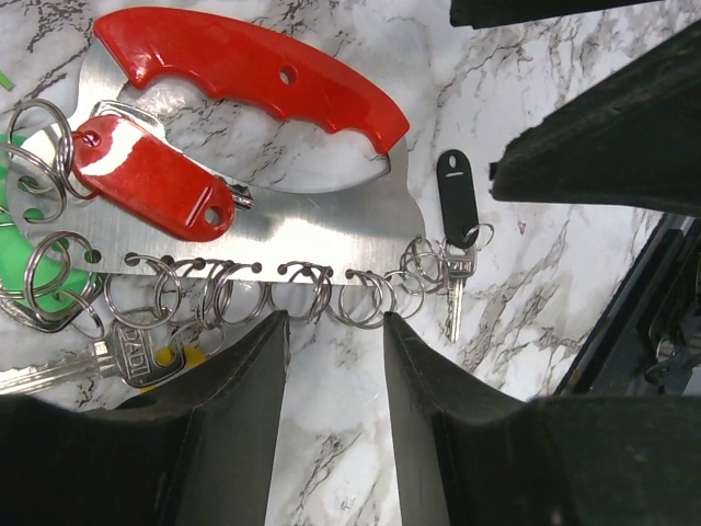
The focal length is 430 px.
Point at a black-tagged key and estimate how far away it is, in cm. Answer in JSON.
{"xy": [454, 170], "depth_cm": 20.7}
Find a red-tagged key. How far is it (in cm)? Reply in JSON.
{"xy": [123, 163], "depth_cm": 12.1}
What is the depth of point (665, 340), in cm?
34.8
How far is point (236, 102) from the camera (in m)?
0.149
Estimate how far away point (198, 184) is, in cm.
13.3
